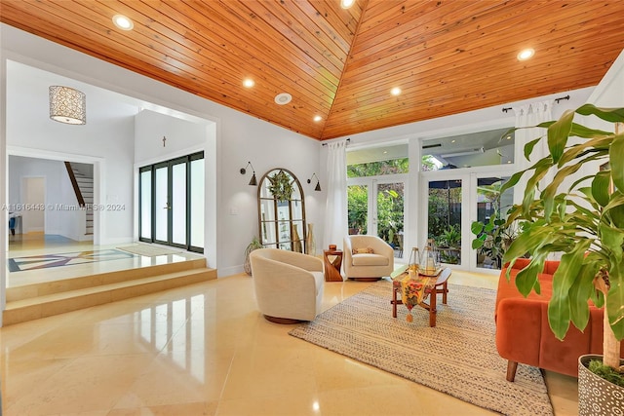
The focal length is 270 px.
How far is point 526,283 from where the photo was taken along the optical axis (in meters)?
1.14

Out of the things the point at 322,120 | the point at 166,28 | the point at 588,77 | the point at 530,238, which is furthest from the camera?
the point at 322,120

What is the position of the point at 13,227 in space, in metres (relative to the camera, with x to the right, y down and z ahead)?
(-9.14, 0.60, 8.14)

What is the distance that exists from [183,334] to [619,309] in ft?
9.28

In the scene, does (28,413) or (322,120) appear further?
(322,120)

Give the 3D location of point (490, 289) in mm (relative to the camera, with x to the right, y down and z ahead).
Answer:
(2496, 1143, 3715)

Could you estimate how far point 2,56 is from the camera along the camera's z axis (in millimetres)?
2498

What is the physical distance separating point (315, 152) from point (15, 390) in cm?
558

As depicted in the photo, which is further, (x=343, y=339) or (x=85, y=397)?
(x=343, y=339)

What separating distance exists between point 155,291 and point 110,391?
6.97ft

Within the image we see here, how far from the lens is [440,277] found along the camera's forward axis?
9.48 ft

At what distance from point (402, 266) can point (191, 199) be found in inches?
173

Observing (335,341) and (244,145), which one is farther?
(244,145)

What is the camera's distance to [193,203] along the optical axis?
209 inches

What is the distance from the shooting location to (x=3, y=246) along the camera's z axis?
2553mm

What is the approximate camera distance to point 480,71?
379cm

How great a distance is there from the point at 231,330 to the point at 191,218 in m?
3.39

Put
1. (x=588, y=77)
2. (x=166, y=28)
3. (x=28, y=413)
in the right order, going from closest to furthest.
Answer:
(x=28, y=413)
(x=166, y=28)
(x=588, y=77)

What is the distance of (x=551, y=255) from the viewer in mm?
3914

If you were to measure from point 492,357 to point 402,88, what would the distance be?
386cm

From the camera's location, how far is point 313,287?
2582 mm

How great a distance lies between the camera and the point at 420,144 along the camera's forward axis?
518 centimetres

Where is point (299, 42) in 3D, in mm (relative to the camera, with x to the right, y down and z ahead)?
(-159, -2162, 3473)
